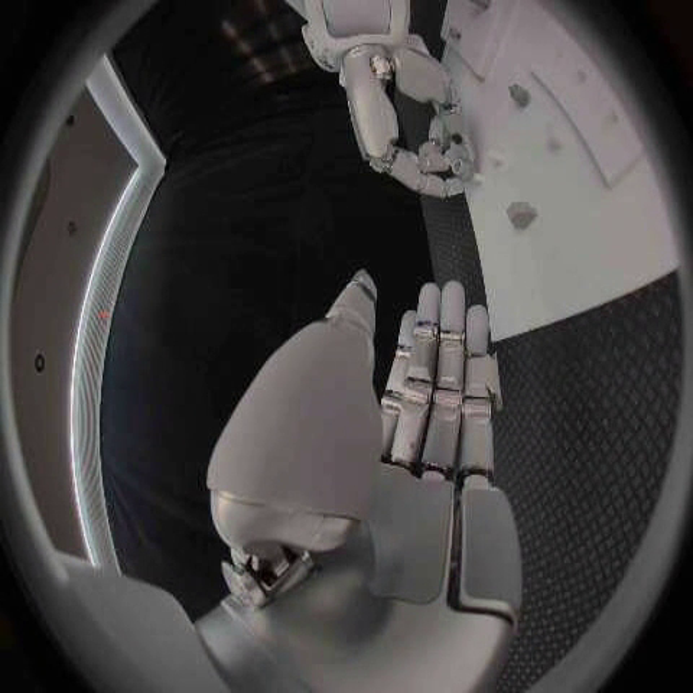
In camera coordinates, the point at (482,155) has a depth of 14.2 cm.
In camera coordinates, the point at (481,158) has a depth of 14.6 cm.
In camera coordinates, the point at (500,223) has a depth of 14.0 cm.
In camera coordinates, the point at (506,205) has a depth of 12.8 cm.
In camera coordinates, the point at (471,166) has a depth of 16.2 cm.
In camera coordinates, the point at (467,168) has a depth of 16.5 cm.
